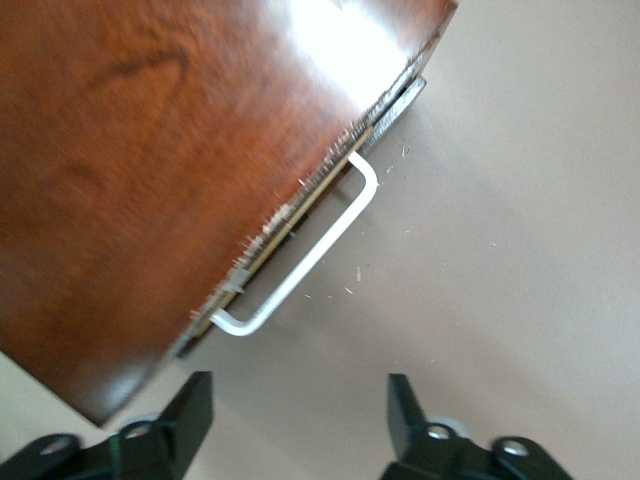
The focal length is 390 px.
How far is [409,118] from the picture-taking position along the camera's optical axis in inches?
15.95

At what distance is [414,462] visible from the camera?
95 millimetres

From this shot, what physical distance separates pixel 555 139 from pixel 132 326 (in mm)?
422

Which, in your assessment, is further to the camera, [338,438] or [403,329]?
[338,438]

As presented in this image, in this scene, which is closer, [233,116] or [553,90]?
[233,116]

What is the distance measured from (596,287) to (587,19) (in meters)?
0.271

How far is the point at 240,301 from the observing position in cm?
45.8

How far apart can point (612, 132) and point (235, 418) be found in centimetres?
53.1

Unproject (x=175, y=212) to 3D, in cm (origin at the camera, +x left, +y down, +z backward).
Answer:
(8.8, -1.9, -23.1)

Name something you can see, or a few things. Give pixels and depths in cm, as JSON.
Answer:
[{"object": "white bar handle", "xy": [310, 261], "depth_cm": 31.5}]

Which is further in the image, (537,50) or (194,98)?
(537,50)

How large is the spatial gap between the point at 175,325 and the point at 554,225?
38.4 centimetres

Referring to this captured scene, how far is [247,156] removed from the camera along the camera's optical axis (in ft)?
0.724

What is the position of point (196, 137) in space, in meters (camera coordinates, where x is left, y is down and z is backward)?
(0.073, -0.061, -0.222)

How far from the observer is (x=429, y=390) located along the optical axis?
455 mm

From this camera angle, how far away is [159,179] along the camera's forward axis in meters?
0.228

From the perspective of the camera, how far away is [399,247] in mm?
430

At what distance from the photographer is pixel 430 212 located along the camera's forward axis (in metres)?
0.420
